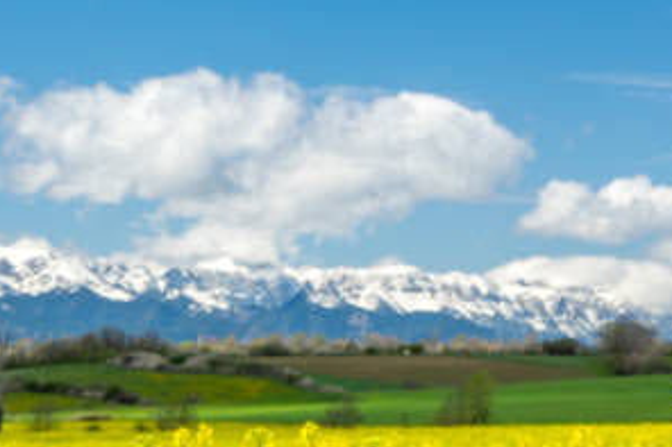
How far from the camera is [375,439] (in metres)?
10.6

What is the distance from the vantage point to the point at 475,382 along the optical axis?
72518 millimetres

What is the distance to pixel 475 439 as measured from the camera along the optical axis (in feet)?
135

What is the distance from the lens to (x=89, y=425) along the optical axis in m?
68.0

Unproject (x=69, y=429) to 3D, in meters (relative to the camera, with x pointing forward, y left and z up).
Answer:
(64.16, 20.25, -15.69)

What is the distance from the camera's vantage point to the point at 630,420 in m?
75.2

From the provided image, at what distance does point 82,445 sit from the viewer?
42.9 m

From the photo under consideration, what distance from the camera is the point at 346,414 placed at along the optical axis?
6570 cm

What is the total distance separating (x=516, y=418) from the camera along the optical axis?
77402mm

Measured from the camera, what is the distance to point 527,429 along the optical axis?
47783 mm
